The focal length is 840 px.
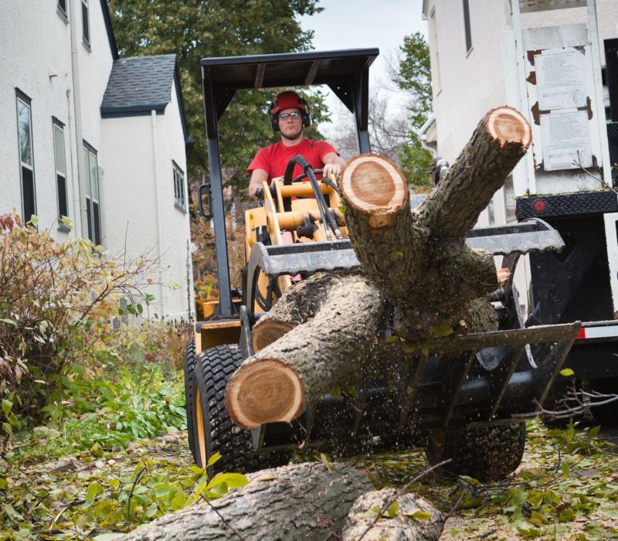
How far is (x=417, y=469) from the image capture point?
5.54 meters

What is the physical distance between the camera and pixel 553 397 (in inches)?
189

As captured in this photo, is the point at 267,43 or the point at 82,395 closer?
the point at 82,395

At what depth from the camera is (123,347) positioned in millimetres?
9836

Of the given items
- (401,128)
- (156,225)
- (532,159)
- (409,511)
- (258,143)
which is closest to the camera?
(409,511)

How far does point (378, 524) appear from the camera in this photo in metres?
3.19

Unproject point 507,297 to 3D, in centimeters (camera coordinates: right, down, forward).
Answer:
(107, 14, 453)

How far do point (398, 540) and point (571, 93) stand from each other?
398cm

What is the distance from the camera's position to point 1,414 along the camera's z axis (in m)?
6.14

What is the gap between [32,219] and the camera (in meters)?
6.38

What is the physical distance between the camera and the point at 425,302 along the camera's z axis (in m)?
3.75

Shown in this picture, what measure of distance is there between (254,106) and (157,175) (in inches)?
545

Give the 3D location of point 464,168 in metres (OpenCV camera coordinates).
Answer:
(0.61, -0.40, 3.27)

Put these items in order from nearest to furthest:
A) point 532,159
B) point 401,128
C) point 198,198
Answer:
point 532,159 → point 198,198 → point 401,128

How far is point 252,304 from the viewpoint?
4727 millimetres

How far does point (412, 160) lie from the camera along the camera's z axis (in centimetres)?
2720

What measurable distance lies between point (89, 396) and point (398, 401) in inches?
164

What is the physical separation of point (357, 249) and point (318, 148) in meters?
3.26

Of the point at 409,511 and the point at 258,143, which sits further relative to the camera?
the point at 258,143

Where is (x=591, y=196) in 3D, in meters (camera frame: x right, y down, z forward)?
(1.96, -0.51, 5.82)

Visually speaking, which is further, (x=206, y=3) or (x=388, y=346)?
(x=206, y=3)

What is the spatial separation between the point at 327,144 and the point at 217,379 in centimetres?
265

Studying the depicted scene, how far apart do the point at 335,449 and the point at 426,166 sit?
74.6 feet
